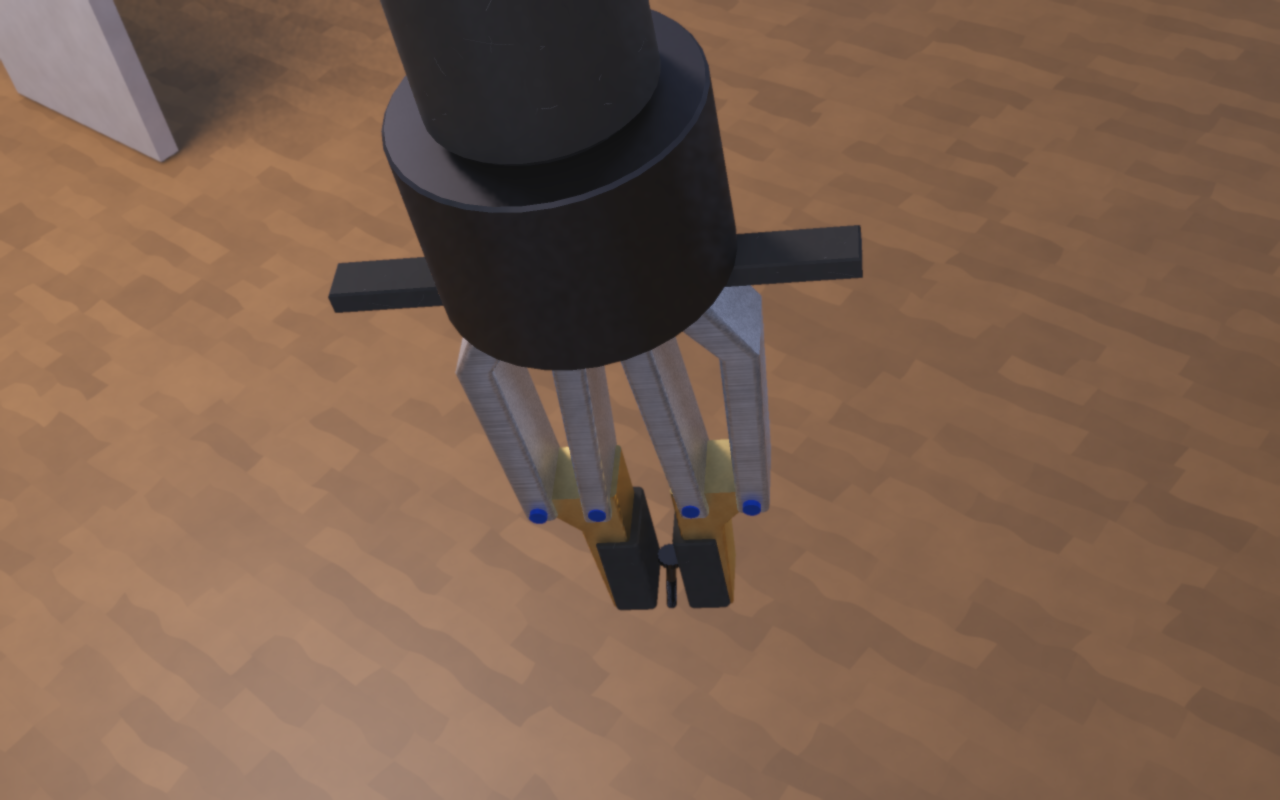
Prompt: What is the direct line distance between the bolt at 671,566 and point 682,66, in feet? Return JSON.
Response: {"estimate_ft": 0.5}

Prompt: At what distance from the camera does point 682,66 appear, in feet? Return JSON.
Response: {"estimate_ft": 0.9}

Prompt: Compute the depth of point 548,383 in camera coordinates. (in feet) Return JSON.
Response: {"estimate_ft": 5.4}

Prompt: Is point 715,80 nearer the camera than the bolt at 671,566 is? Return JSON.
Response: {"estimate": false}

